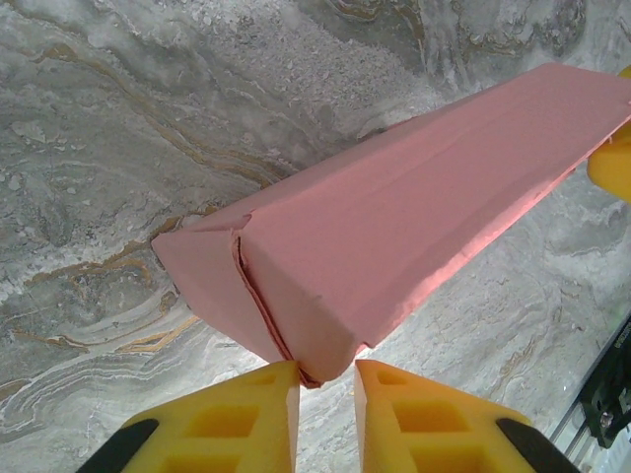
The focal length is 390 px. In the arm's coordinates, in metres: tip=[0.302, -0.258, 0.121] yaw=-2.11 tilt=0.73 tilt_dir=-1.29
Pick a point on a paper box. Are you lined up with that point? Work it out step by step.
Paper box: pixel (308, 270)
Where the gripper would land if it went straight down: (209, 323)
Error right in the picture: about -0.014 m, ignoring height (the point only appears right of the landing spot because of the viewpoint)
Error up in the picture: about 0.027 m
Picture right, in the arm's axes = (cos(yaw), sin(yaw)) = (cos(-2.11), sin(-2.11)) = (-0.513, -0.858)
Picture up, in the arm's axes = (-sin(yaw), cos(yaw)) = (0.858, -0.513)
Move = error right * picture right + error up * picture up = -0.014 * (-0.513, -0.858) + 0.027 * (0.858, -0.513) = (0.030, -0.002) m
Target = tip + move = (0.302, -0.258) + (0.030, -0.002) = (0.332, -0.260) m
Distance to move = sqrt(0.030^2 + (-0.002)^2) = 0.030 m
Lined up (within 0.02 m)? 0.030 >= 0.02, so no
